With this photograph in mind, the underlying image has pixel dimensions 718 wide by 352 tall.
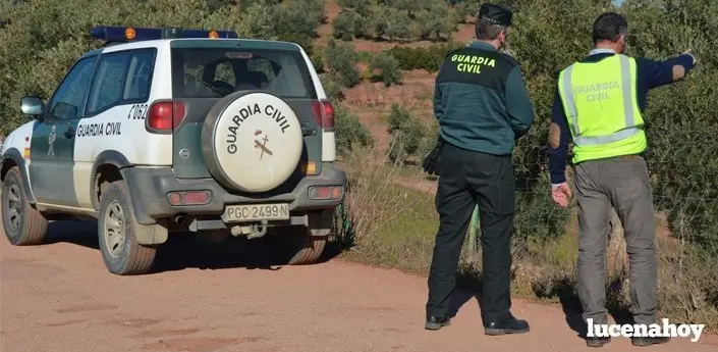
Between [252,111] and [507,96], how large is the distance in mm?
2582

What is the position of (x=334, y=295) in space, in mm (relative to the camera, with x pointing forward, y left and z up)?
(8406, 188, -917)

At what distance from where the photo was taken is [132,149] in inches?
349

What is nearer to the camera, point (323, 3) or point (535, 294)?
point (535, 294)

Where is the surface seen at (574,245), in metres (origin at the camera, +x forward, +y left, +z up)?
(10.80, -2.14, -0.69)

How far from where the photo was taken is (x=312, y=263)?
9.95m

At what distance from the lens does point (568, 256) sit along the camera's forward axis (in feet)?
33.6

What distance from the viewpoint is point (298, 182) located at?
9148mm

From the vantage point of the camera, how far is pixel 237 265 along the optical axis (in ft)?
32.6

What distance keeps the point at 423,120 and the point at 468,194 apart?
25.0 metres

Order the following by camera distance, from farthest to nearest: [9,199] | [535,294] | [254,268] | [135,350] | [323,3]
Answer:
[323,3], [9,199], [254,268], [535,294], [135,350]

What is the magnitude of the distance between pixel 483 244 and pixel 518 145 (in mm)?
4843

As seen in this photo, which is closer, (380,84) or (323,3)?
(380,84)

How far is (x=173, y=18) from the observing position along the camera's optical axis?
59.5 feet

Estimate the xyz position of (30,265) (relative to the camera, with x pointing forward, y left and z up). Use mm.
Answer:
(9961, 3001, -818)

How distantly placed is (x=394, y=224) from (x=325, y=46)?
155 ft

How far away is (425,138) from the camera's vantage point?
1762 centimetres

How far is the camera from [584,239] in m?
6.61

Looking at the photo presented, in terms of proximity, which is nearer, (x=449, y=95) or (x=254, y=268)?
(x=449, y=95)

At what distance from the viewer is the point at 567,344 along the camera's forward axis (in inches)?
265

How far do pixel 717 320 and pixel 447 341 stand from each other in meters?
1.74

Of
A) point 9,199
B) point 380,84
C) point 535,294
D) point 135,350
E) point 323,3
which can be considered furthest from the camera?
point 323,3

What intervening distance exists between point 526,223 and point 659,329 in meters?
3.55
